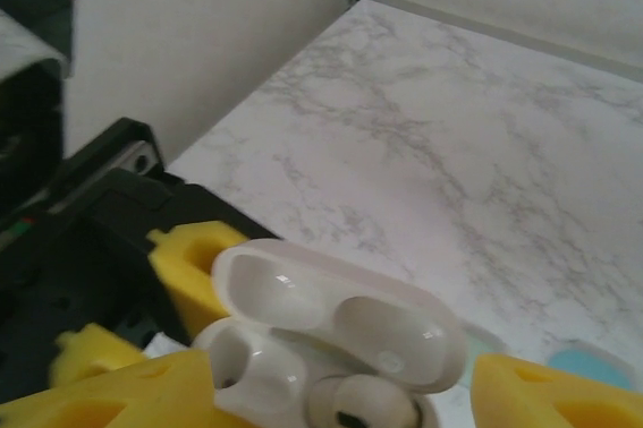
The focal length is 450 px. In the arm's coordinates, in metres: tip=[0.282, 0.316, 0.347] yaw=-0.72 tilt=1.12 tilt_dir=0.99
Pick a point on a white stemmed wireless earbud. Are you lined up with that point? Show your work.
White stemmed wireless earbud: at (363, 412)
Going straight down, the gripper lands at: (348, 378)
Error right in the picture: about 0.004 m
Error up in the picture: about -0.007 m
Picture right, in the arm's axes = (cos(yaw), sin(yaw)) = (cos(-0.72), sin(-0.72)) = (0.752, -0.659)
Picture up, in the arm's axes = (-sin(yaw), cos(yaw)) = (0.659, 0.752)
Move = error right * picture right + error up * picture up = 0.004 * (0.752, -0.659) + (-0.007) * (0.659, 0.752) = (-0.002, -0.008) m
New position = tip + move = (0.282, 0.316) + (-0.002, -0.008) = (0.280, 0.308) m
Distance to move = sqrt((-0.002)^2 + (-0.008)^2) = 0.008 m
Lined up (within 0.02 m)? 0.008 < 0.02, so yes
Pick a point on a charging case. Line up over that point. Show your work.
Charging case: at (314, 317)
Going straight down, the gripper lands at: (348, 378)
Error right in the picture: about -0.006 m
Error up in the picture: about 0.013 m
Picture right, in the arm's axes = (cos(yaw), sin(yaw)) = (cos(-0.72), sin(-0.72)) = (0.752, -0.659)
Picture up, in the arm's axes = (-sin(yaw), cos(yaw)) = (0.659, 0.752)
Move = error right * picture right + error up * picture up = -0.006 * (0.752, -0.659) + 0.013 * (0.659, 0.752) = (0.004, 0.014) m
New position = tip + move = (0.282, 0.316) + (0.004, 0.014) = (0.286, 0.330) m
Distance to move = sqrt(0.004^2 + 0.014^2) = 0.015 m
Lined up before moving (within 0.02 m)? 0.015 < 0.02, so yes
